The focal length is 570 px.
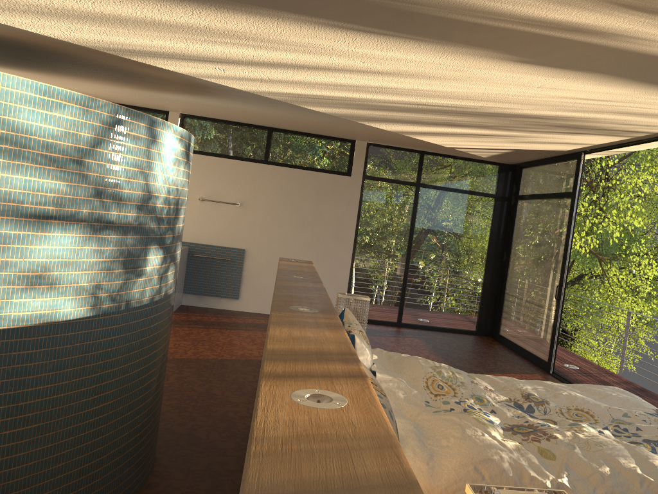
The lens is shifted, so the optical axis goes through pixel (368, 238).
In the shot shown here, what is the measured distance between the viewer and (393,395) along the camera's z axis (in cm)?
262

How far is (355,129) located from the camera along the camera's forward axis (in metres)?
4.82

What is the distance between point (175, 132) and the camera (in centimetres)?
254

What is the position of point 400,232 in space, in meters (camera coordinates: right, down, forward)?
(0.44, -0.08, 7.93)

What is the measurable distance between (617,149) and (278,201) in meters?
4.17

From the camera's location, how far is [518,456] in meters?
2.15

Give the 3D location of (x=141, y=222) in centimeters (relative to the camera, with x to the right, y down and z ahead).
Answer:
(-94, -6, 236)

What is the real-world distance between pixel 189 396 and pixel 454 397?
2.20 meters

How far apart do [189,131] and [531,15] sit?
6.45m

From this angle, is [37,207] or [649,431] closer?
[37,207]

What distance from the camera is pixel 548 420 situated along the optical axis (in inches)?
110

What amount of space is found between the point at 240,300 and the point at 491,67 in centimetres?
588

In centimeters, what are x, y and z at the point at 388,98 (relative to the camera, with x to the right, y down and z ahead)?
(10, -73, 296)

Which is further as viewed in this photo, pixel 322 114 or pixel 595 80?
pixel 322 114

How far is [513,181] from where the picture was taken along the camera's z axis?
26.6 ft

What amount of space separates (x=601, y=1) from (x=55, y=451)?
2.37 m

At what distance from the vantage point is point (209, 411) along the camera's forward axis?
12.6 ft

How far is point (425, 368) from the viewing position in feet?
9.67

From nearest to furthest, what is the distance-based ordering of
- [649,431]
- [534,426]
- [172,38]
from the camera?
[172,38]
[534,426]
[649,431]

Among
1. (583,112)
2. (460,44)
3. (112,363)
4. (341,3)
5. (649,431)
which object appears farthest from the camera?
(583,112)

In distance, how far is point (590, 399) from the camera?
3.18 m

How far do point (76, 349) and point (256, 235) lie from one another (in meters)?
5.46
